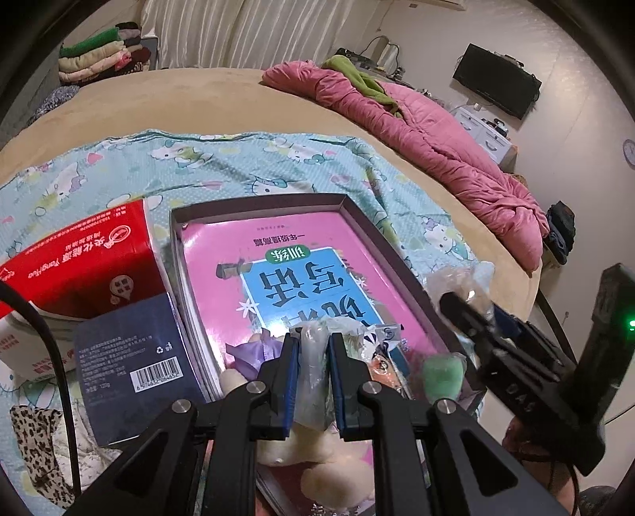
The z-distance from the camera to pixel <166, 240> is 8.7 inches.
The range from the camera to pixel <386, 391> is 2.9 inches.
The z-distance from the camera to pixel <181, 95> is 20.5 inches.
